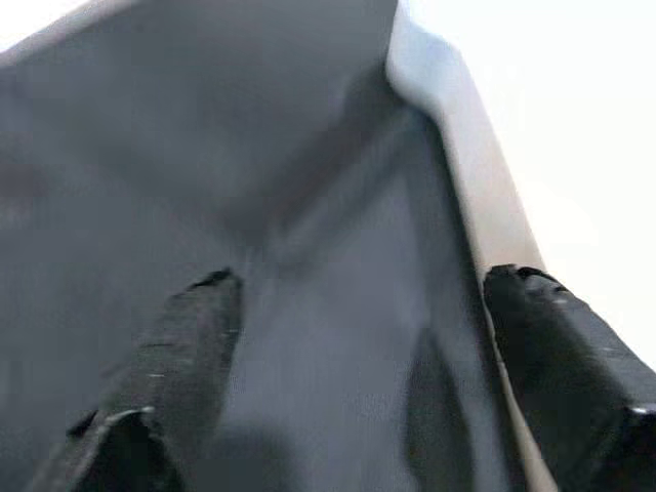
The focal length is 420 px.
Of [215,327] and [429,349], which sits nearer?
[215,327]

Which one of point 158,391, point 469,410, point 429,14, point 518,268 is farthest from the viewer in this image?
point 429,14

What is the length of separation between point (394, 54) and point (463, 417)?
14.9 cm

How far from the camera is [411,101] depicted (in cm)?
18.1

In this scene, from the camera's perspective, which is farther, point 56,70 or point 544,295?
point 56,70

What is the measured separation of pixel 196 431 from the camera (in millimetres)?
67

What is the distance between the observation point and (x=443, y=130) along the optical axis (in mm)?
172

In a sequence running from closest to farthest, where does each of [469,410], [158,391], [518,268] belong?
[158,391], [518,268], [469,410]

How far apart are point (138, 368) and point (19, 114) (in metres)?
0.133

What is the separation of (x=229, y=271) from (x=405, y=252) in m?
0.068

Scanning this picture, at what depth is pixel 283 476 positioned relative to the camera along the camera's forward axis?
10.3 centimetres

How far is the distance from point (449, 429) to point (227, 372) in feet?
0.226

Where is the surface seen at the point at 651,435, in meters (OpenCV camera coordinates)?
(0.043, 0.025, 0.054)

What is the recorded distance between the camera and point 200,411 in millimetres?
69

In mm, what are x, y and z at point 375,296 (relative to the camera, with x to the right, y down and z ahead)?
(16, 17, 135)

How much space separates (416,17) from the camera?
16.8 centimetres

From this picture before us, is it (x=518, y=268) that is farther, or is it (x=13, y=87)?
(x=13, y=87)

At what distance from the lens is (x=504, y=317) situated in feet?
0.275

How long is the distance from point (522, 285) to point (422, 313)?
0.181 ft

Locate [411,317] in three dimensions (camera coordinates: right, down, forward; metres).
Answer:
(0.027, 0.024, 0.132)

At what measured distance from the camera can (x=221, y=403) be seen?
0.076 meters

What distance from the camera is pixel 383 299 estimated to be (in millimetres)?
134
